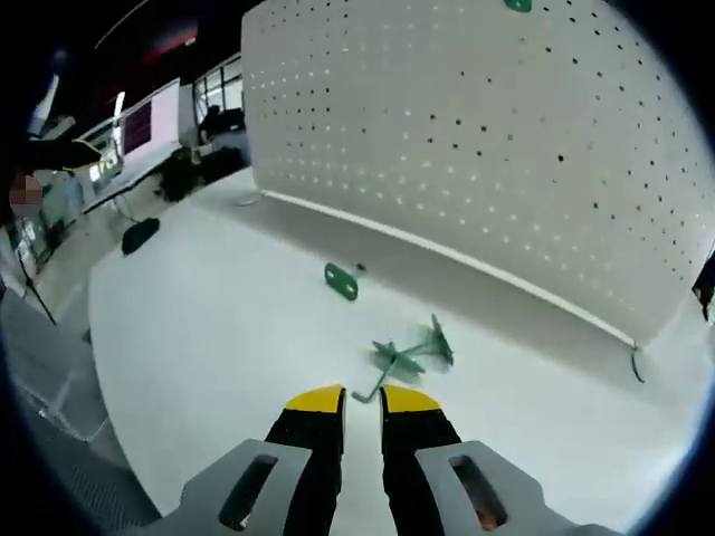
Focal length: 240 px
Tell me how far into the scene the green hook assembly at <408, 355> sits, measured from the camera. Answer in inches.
I'd estimate 6.8 inches.
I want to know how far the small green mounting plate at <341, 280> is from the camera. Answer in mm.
Looks like 215 millimeters.
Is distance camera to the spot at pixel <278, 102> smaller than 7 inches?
No
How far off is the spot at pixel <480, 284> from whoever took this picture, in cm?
That's 23.3 centimeters.
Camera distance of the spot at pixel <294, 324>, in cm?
Close to 19.4 centimeters.
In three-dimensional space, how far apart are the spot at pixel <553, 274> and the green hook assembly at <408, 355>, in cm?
The distance is about 18.7 centimeters.
